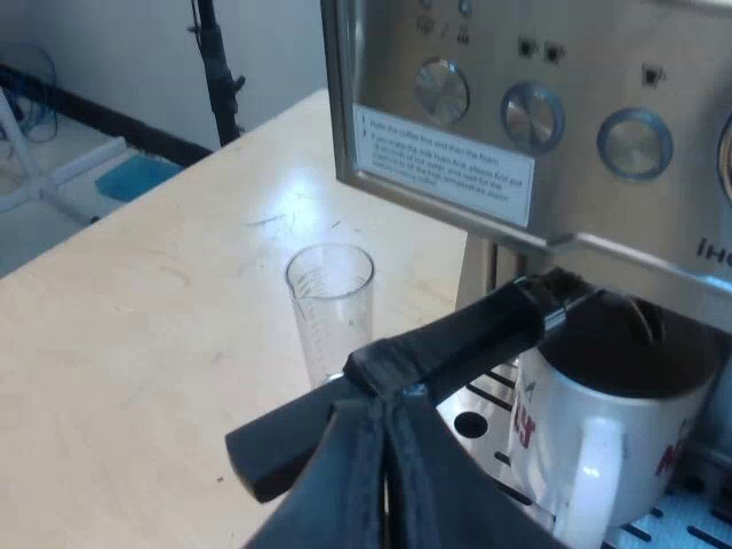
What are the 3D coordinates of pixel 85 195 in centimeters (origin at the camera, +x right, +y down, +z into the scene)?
(-83.9, -26.7, 203.1)

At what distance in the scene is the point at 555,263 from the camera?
0.224m

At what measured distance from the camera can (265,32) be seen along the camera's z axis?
152.1cm

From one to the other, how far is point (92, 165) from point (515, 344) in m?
2.125

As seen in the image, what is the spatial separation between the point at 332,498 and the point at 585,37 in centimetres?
14.4

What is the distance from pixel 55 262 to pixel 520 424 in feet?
1.465

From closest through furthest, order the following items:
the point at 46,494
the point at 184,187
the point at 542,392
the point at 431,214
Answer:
the point at 431,214 < the point at 542,392 < the point at 46,494 < the point at 184,187

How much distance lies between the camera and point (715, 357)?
0.296 metres

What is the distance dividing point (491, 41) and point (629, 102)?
42 millimetres

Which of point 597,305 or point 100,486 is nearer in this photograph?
point 597,305

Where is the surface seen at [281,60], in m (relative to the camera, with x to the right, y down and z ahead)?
(-0.206, -0.499, 1.539)

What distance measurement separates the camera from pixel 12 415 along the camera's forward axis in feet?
1.570

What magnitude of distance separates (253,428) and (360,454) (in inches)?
5.30

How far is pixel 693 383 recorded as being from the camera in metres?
0.286

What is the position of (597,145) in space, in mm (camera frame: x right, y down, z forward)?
(61, -39, 193)

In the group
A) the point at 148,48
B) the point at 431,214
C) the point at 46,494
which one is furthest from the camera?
the point at 148,48

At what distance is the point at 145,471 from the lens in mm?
439

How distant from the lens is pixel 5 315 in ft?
1.825

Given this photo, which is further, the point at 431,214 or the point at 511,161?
the point at 431,214

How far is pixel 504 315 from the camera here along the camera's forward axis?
0.815ft

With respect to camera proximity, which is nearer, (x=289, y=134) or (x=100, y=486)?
(x=100, y=486)

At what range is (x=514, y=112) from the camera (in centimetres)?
20.3

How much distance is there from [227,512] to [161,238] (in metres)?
0.293
